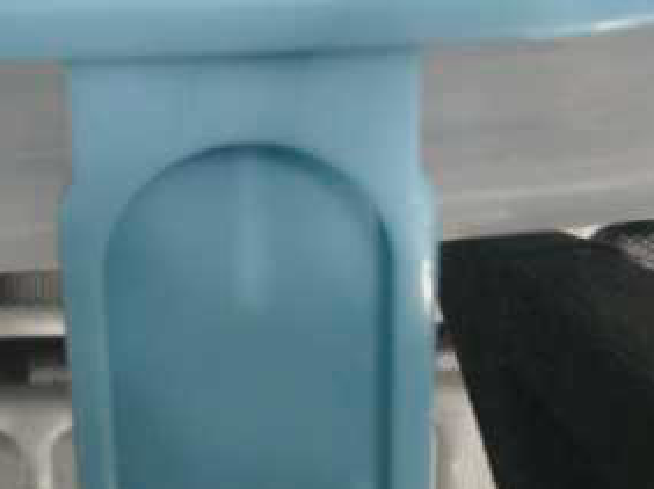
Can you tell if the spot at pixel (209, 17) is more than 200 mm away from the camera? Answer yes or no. No
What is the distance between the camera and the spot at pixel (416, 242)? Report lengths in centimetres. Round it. Roughly 10 cm.
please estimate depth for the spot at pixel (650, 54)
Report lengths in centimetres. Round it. I'd say 10 cm.
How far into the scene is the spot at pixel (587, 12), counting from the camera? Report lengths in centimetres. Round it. Depth: 9 cm.
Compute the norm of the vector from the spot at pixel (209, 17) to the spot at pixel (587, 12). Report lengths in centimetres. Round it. My estimate is 2 cm.
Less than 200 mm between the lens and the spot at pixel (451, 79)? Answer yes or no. Yes
